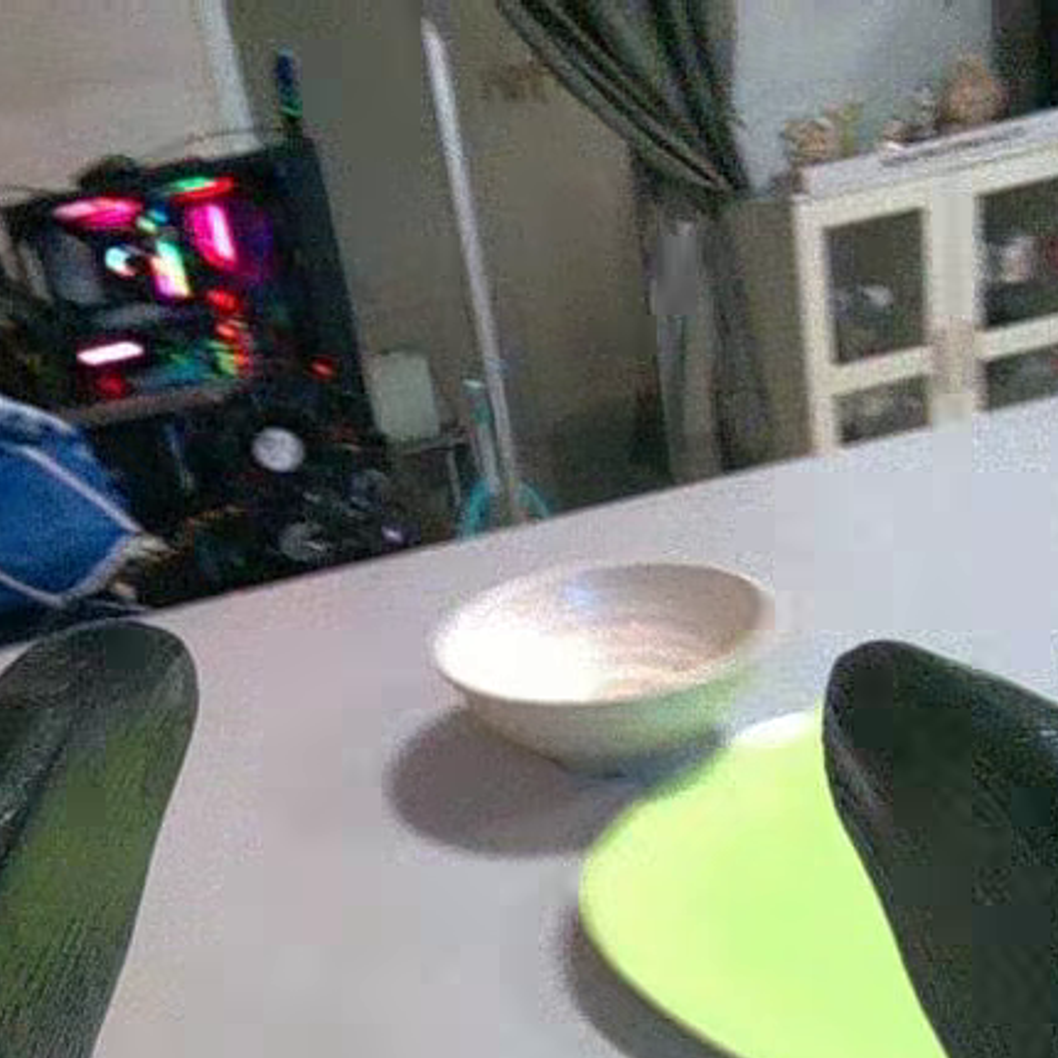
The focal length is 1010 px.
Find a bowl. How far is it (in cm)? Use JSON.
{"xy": [599, 665], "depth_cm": 49.7}
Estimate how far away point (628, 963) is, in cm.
30.8
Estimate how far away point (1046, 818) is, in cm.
6.8
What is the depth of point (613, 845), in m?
0.365
